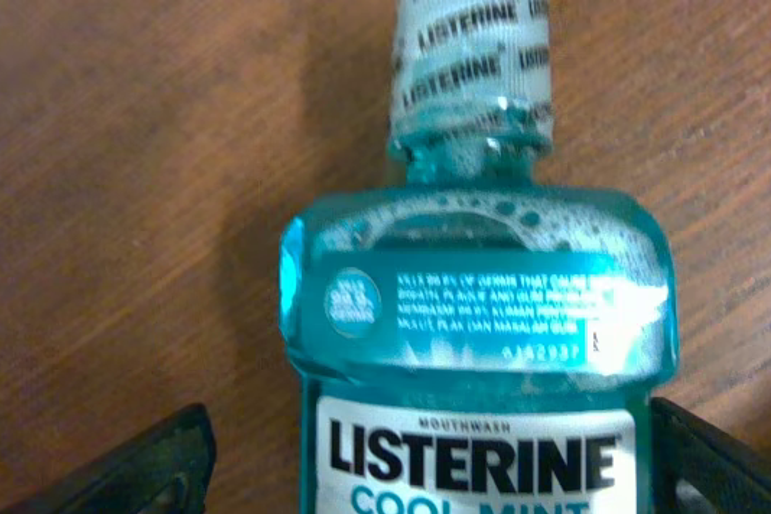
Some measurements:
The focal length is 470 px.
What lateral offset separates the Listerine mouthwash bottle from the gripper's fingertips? Right 0.4 inches.
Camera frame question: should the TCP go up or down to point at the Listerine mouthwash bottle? Up.
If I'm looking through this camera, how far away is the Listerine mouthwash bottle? 3.0 inches.
